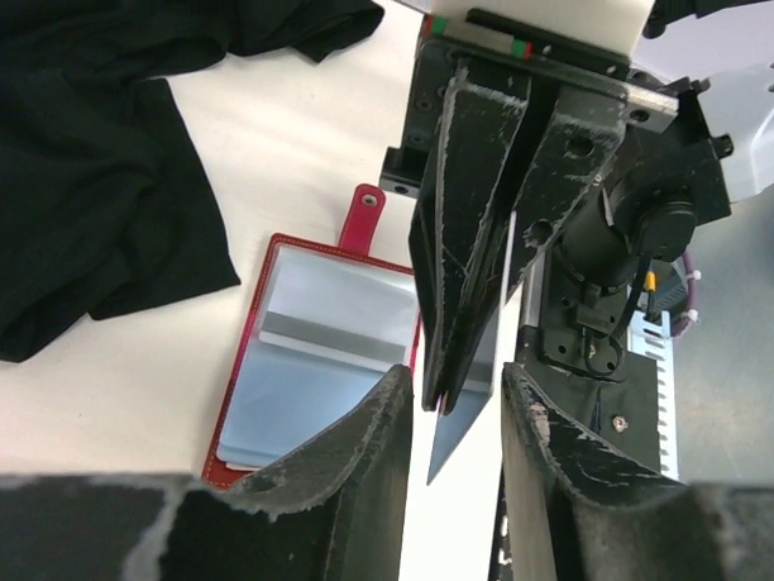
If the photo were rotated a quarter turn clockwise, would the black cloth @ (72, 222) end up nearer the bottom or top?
top
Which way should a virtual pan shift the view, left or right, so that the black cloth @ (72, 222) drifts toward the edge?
right
